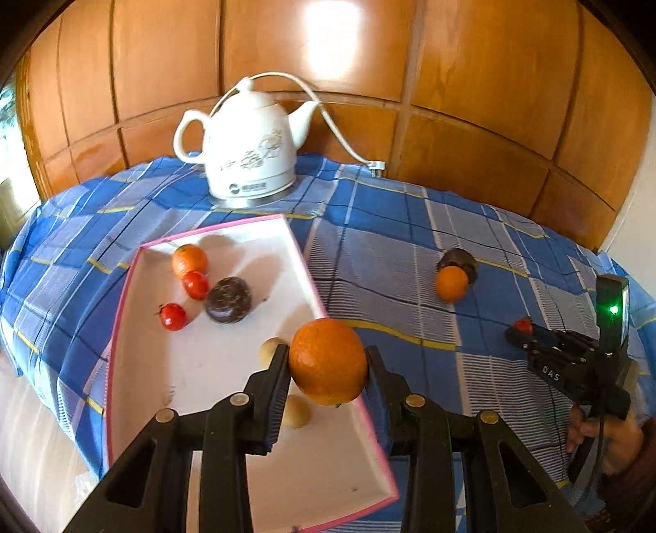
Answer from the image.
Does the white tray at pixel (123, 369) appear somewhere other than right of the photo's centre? Yes
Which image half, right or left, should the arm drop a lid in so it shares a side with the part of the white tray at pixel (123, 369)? Left
